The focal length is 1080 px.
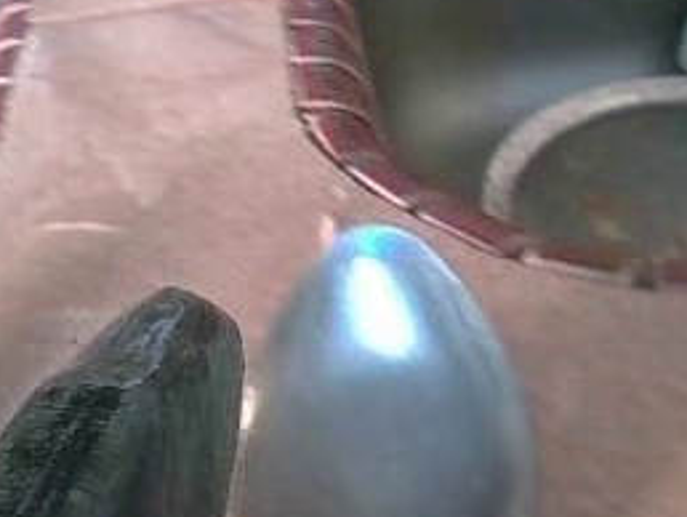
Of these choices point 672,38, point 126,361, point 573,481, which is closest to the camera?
point 126,361

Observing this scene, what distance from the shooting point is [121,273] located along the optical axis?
17.8 cm

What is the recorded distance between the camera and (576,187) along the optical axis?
376mm

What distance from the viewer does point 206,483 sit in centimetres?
9.2

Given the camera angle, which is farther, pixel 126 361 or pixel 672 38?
pixel 672 38

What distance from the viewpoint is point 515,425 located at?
127 millimetres

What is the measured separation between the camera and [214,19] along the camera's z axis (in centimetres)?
25.0

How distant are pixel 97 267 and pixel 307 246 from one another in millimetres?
35

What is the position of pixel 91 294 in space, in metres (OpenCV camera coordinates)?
(-0.040, 0.006, 0.174)

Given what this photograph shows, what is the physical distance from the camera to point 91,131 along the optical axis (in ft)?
0.710

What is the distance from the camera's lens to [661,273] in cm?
16.0

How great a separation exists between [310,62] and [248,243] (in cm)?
6.3

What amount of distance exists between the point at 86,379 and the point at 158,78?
158mm

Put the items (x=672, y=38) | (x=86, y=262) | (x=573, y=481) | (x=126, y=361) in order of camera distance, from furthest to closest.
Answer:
(x=672, y=38) → (x=86, y=262) → (x=573, y=481) → (x=126, y=361)

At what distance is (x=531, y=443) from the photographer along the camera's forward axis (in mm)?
133

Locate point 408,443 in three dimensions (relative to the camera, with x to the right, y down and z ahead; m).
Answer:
(0.007, 0.020, 0.118)

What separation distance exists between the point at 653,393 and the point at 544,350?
0.055ft

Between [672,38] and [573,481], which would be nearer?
[573,481]

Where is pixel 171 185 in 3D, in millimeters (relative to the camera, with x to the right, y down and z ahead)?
(-31, -13, 197)

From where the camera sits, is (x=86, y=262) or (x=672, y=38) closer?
(x=86, y=262)

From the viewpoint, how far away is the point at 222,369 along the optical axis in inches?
3.92

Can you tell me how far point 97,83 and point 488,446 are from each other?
144mm

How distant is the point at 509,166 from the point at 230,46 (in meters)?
0.141
